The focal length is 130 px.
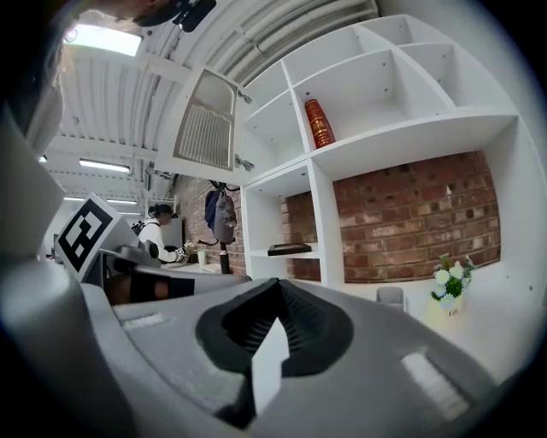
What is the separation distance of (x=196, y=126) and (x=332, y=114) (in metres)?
0.594

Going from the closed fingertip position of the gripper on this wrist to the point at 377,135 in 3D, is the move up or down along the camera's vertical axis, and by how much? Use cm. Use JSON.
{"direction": "up", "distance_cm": 24.6}

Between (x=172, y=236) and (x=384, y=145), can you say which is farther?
(x=172, y=236)

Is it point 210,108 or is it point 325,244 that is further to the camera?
point 210,108

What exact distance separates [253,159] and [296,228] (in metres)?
0.423

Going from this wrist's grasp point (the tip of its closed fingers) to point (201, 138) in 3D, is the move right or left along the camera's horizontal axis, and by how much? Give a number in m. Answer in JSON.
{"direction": "left", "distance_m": 0.262}

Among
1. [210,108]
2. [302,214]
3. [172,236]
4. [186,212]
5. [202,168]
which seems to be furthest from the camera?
[186,212]

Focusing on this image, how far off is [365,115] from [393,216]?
46.3cm

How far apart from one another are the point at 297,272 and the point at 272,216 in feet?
1.163

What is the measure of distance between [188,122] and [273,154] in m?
0.468

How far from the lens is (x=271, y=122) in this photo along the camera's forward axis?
1.812ft

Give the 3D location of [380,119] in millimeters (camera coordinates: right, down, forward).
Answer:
(450, -418, 380)

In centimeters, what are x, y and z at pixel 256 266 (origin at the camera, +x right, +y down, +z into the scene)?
(-7.2, 19.2, 48.1)

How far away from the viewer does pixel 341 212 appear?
56.2cm

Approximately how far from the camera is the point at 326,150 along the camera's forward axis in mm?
303

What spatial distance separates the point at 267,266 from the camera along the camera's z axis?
52.6 cm

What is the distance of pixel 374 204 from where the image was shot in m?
0.472

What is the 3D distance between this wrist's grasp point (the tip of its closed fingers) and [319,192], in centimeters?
27.9

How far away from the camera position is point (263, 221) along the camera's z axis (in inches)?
21.79

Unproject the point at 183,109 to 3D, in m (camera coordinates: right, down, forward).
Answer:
(-0.337, -0.393, 0.332)

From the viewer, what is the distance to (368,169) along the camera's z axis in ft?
1.358

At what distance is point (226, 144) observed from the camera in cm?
46.9

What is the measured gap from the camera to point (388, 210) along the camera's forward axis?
437 millimetres

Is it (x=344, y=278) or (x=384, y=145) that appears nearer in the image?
(x=384, y=145)

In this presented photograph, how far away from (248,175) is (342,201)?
0.440 m

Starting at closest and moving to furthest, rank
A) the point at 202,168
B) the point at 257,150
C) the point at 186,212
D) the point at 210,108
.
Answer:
the point at 202,168, the point at 210,108, the point at 257,150, the point at 186,212

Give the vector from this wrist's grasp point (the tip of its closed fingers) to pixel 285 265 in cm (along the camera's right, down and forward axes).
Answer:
(5.6, 19.2, 52.1)
